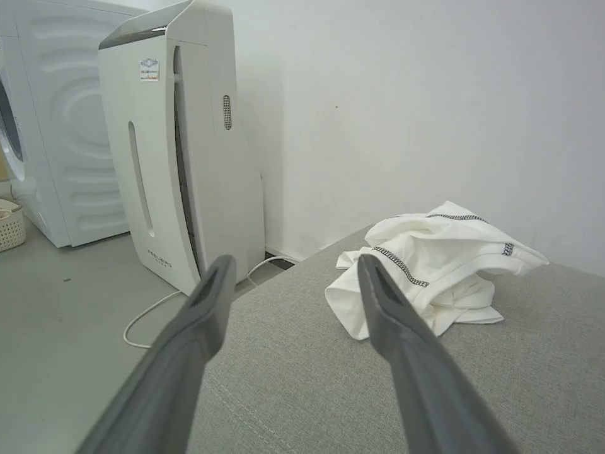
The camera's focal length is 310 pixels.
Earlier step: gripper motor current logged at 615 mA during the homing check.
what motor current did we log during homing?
615 mA
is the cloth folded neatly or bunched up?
bunched up
Which of these two is further from the camera: the surface at [7, 219], the surface at [280, 128]?
surface at [7, 219]
what is distance of the white washer at [50, 125] to the camera
(in inches) Leave out the unit.
46.3
Can you tell how far the surface at [258, 366] is from the camera, in inches? Leave out the unit.
12.1
How far is the white washer at [50, 125] located from the surface at [403, 162], in inches? Leave out the unit.
51.3
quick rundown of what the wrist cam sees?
A crumpled white cloth with dark patterned trim lies on a grey fabric surface, with the two gripper fingers in front of it. A tall white appliance stands on the floor to the left, with a washing machine and part of a basket behind it. The wall at the back is plain and pale.
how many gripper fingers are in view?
There are two gripper fingers in view.
